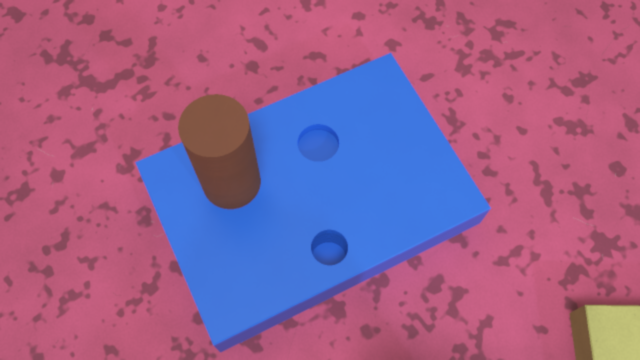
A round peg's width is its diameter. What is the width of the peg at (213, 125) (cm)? 2.6
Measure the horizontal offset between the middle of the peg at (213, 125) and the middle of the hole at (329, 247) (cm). 5.3
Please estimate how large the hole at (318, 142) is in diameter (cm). 1.9
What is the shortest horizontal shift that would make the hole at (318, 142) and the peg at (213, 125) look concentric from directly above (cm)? 4.4
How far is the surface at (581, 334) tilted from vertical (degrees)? 0
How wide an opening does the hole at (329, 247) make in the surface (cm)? 1.6
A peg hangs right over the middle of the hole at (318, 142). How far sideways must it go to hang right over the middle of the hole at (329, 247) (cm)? 5.0
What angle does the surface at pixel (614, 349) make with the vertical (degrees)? 90
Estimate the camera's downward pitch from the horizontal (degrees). 67
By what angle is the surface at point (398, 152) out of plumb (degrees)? 90
